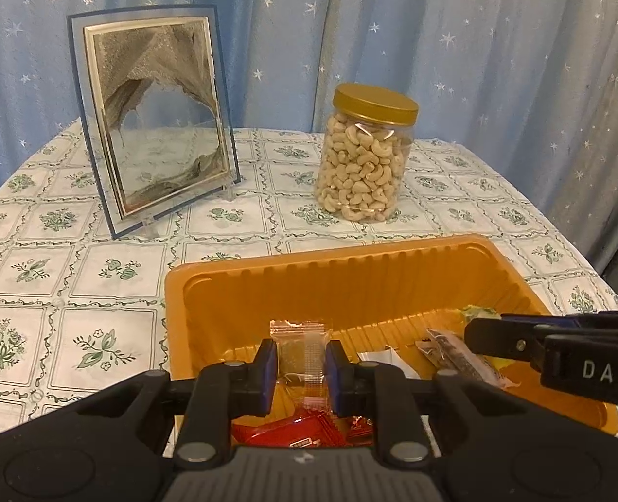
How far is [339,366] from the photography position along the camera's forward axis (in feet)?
0.36

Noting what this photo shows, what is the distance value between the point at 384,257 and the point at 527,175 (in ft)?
2.59

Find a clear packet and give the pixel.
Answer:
(301, 356)

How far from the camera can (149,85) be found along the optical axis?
29.7 cm

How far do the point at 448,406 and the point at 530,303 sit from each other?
0.22 meters

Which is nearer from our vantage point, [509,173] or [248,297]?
[248,297]

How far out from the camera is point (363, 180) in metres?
0.38

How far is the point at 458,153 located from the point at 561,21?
19.31 inches

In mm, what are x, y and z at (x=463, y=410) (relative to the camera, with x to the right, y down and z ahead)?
(35, 36, 71)

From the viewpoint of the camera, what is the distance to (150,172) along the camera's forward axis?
1.069 ft

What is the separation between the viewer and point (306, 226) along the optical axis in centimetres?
38.4

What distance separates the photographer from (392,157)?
370 millimetres

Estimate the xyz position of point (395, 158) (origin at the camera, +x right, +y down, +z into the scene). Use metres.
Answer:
(0.092, -0.098, 0.372)

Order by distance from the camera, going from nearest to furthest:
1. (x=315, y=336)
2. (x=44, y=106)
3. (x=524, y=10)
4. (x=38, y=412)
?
(x=315, y=336) < (x=38, y=412) < (x=44, y=106) < (x=524, y=10)

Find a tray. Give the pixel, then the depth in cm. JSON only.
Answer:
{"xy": [410, 254], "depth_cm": 27.3}

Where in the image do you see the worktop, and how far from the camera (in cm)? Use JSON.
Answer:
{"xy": [70, 293], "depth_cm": 26.3}

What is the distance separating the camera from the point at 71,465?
0.152ft

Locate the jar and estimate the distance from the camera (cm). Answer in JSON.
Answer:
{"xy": [364, 162], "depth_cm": 36.6}

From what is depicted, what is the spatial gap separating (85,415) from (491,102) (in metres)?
0.91

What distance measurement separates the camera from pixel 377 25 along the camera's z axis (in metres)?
0.58

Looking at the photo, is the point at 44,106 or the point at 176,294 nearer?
the point at 176,294
